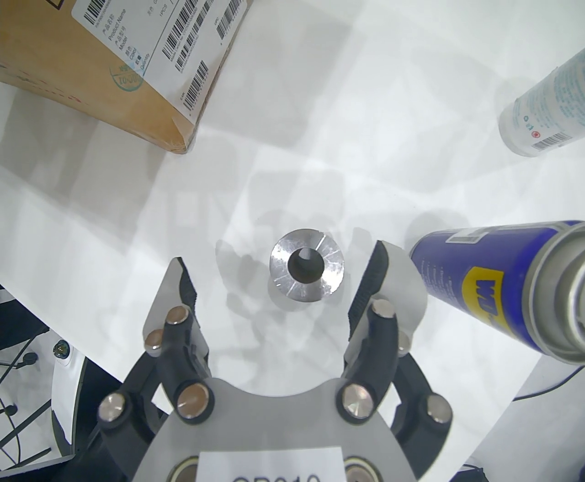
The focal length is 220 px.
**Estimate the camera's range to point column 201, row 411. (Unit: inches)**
2.3 in.

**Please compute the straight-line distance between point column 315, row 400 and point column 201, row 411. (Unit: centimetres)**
3.1 cm.

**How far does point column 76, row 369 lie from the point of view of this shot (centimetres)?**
51.1 cm.

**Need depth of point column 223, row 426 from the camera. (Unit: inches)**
2.3 in.

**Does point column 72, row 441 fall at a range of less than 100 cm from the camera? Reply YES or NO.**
YES.

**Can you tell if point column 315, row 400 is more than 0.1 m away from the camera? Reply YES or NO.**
NO.

